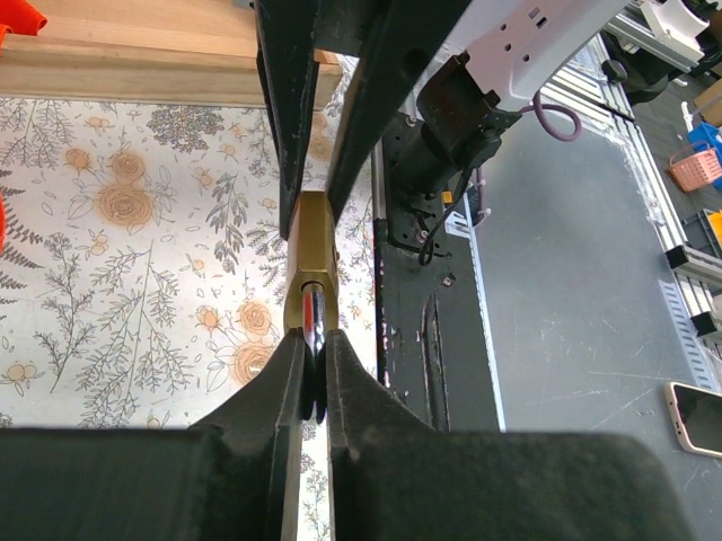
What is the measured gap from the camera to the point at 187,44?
0.496 meters

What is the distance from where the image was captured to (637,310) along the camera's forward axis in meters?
0.665

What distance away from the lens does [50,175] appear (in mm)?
367

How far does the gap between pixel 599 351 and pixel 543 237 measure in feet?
0.506

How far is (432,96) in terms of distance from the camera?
467 millimetres

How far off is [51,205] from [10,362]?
0.413 ft

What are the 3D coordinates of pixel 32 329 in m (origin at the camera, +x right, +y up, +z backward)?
(-0.224, -0.040, -0.311)

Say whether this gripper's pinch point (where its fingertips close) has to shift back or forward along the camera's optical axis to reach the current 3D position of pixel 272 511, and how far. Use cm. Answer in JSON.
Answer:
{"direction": "back", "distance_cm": 9.5}

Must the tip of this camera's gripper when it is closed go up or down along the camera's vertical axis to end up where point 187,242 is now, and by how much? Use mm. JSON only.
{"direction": "up", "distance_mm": 44}

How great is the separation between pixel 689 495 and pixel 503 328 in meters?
0.273

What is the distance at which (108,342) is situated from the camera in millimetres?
332

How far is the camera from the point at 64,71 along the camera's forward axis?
1.249 ft

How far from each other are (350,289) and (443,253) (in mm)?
131

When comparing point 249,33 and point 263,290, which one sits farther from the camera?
point 249,33

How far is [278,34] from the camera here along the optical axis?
136 mm

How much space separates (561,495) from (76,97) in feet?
1.601

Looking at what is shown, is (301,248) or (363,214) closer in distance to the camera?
(301,248)

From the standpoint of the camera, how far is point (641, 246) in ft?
2.468

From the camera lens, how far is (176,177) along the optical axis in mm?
422

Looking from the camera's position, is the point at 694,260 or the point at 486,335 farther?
the point at 694,260

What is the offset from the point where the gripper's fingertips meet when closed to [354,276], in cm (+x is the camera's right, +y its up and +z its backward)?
(0.7, 1.4, -31.9)

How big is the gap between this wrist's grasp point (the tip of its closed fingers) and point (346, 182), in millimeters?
56

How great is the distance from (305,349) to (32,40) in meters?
0.389

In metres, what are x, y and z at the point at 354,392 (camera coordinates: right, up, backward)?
(-0.001, -0.023, -0.093)

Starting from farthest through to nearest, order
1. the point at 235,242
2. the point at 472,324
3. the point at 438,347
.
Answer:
1. the point at 472,324
2. the point at 438,347
3. the point at 235,242

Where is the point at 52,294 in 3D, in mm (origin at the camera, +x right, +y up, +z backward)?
(-220, -17, -327)

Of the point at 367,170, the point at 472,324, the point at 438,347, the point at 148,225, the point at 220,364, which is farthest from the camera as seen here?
the point at 367,170
